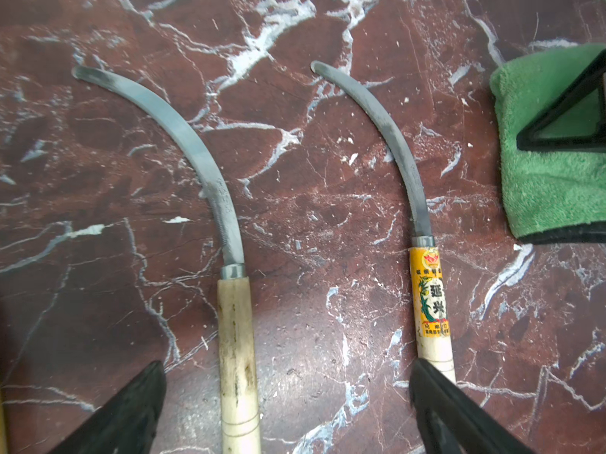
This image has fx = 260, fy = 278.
The distance separating the green fuzzy rag from the fingertips is 270mm.
In the left-right direction, the orange-yellow label seen at [428, 290] is displaced from the claw by 107mm to the right.
The camera sees the orange-yellow label seen at [428, 290] at a depth of 193mm.
